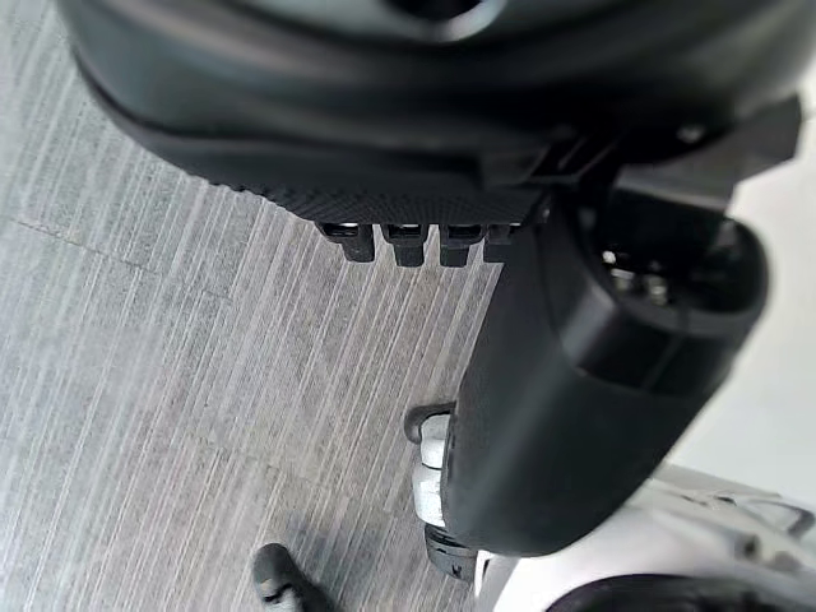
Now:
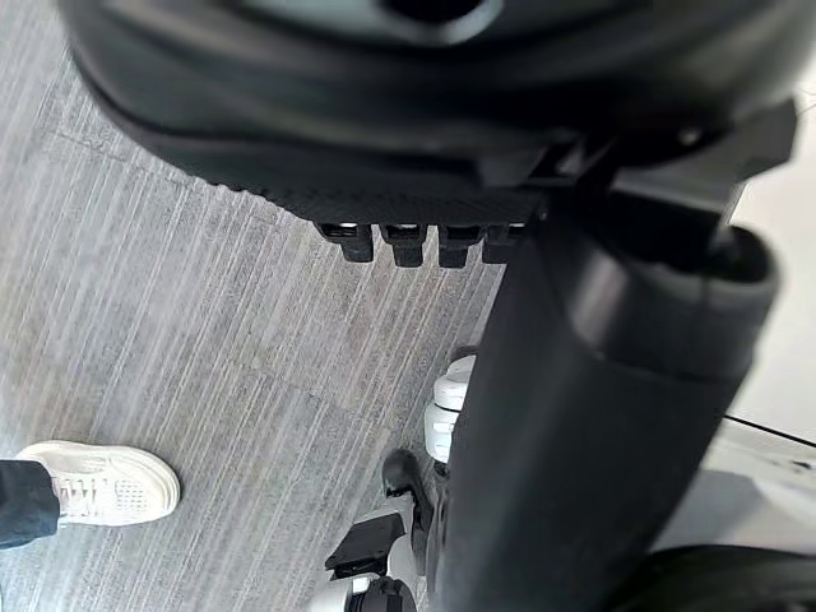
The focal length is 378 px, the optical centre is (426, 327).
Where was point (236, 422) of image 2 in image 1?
[196, 497]
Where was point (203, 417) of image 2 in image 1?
[162, 493]
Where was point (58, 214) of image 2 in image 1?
[18, 299]
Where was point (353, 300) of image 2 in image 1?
[307, 367]
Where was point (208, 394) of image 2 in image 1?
[167, 470]
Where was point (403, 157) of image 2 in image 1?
on the gripper
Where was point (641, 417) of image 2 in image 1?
on the gripper
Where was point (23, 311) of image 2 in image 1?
out of view
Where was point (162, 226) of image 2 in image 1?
[118, 305]
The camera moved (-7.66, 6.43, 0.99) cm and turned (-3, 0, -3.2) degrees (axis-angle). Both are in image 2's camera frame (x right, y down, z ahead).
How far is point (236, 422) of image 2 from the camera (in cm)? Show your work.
Same point in image 1: (196, 497)
Lens distortion: small
Without the rotation = (196, 497) rotated by (3, 0, 3.2) degrees = (192, 461)
Parallax in x = 192 − 236 = -44 px
Pixels from centre = 192 − 426 = -234 px
Depth = (focal length × move right − pixels from centre × move ahead) ÷ parallax = (378 × (-7.66) − (-234) × 0.99) ÷ (-44) = (-2895.48 − (-231.66)) ÷ (-44) = -2663.82 ÷ (-44) = 60.5 cm
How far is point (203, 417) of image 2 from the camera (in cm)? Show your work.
Same point in image 1: (162, 493)
Lens distortion: small
Without the rotation = (162, 493) rotated by (3, 0, 3.2) degrees = (159, 455)
Parallax in x = 159 − 203 = -44 px
Pixels from centre = 159 − 426 = -267 px
Depth = (focal length × move right − pixels from centre × move ahead) ÷ parallax = (378 × (-7.66) − (-267) × 0.99) ÷ (-44) = (-2895.48 − (-264.33)) ÷ (-44) = -2631.15 ÷ (-44) = 59.8 cm
